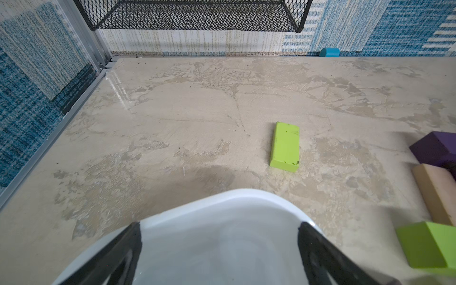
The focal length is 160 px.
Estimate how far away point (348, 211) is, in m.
0.157
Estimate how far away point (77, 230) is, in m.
0.150
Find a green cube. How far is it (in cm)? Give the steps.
Location: (285, 141)
Opposite edges: (272, 144), (298, 149)
Apparent span = √((298 - 272)² + (149 - 144)²) = 26 px
Physical span ≈ 3.0 cm
Distance = focal length × physical span / apparent span = 160 × 3.0 / 26 = 18.5 cm
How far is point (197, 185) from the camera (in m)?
0.175
